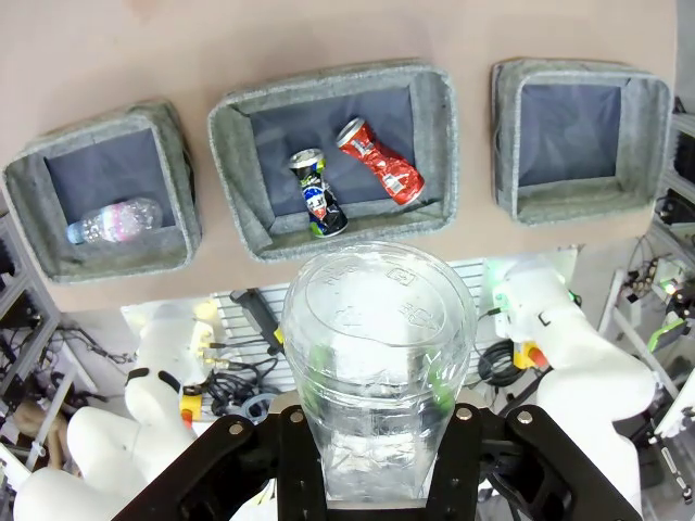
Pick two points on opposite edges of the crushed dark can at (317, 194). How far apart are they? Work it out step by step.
True span ~ 12.0 cm
Endpoints: (302, 150), (332, 235)
Span in pixels = sqrt((332 - 302)**2 + (235 - 150)**2) = 90 px
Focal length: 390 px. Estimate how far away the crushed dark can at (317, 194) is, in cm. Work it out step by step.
Distance from the camera = focal length * true span / span in pixels = 390 * 12.0 / 90 = 52.0 cm
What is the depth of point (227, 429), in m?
0.101
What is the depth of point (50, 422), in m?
1.513
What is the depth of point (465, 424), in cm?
9.9
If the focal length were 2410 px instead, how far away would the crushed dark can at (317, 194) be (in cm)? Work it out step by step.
Distance from the camera = focal length * true span / span in pixels = 2410 * 12.0 / 90 = 321.3 cm
